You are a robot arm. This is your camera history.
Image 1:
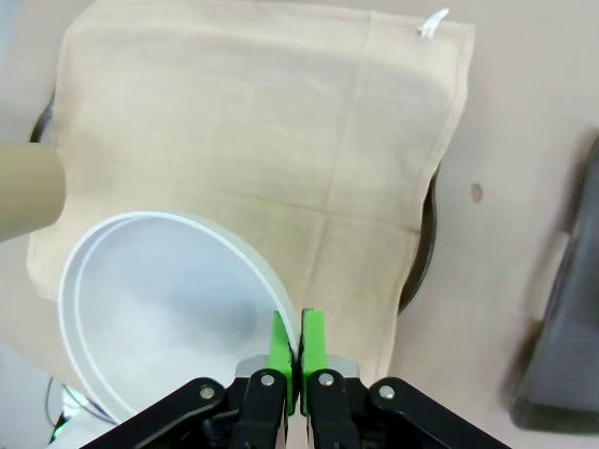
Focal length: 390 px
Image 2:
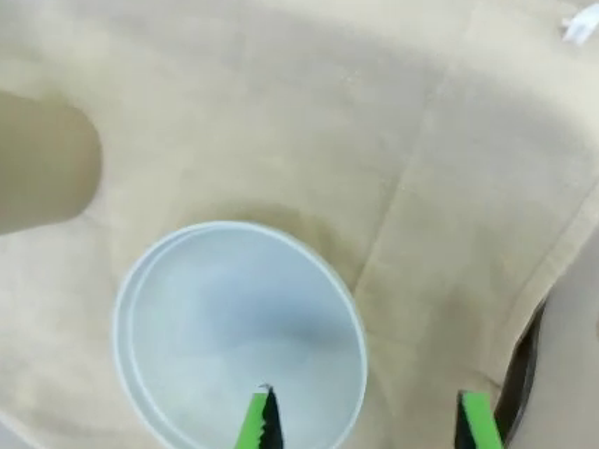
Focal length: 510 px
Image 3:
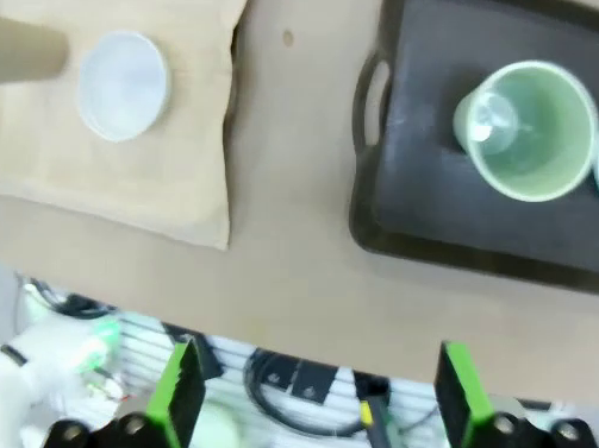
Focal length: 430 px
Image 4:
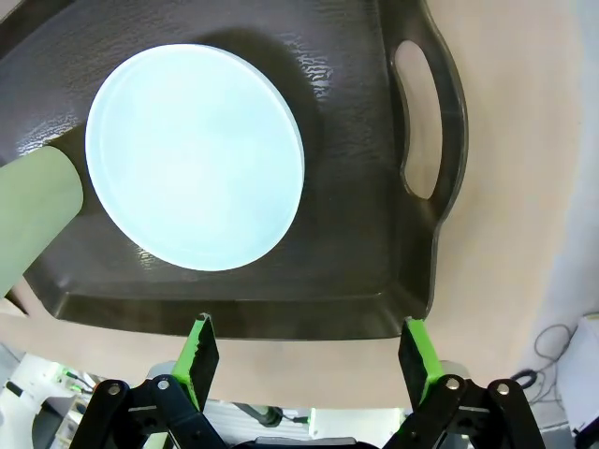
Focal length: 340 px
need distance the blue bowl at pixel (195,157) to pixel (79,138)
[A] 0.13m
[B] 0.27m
[A] 0.13m

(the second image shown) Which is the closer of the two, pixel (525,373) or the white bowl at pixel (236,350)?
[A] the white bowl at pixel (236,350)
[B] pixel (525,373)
[B] pixel (525,373)

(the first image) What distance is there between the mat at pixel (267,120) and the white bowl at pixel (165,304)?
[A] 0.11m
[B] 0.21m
[B] 0.21m

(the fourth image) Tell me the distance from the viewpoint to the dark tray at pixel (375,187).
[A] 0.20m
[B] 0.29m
[A] 0.20m

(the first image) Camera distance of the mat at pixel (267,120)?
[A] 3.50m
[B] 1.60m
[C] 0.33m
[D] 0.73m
[C] 0.33m

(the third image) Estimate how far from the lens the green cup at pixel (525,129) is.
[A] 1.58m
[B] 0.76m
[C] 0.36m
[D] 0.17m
[C] 0.36m

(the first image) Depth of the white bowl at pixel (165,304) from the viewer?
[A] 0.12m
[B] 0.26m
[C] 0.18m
[C] 0.18m

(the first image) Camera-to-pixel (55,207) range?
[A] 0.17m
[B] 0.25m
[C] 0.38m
[B] 0.25m

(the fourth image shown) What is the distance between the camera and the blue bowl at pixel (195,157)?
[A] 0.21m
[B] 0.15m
[B] 0.15m

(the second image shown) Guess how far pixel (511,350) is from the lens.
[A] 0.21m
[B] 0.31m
[A] 0.21m

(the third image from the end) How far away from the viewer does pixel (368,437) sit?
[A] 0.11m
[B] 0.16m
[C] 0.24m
[C] 0.24m

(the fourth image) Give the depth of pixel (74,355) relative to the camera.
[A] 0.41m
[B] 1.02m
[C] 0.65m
[A] 0.41m

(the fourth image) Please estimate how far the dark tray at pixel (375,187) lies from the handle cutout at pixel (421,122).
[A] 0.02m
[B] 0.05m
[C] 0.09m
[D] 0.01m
[B] 0.05m

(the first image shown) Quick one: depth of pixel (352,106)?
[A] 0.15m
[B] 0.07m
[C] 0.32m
[C] 0.32m

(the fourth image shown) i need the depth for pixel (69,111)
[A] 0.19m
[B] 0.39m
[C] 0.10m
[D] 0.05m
[A] 0.19m

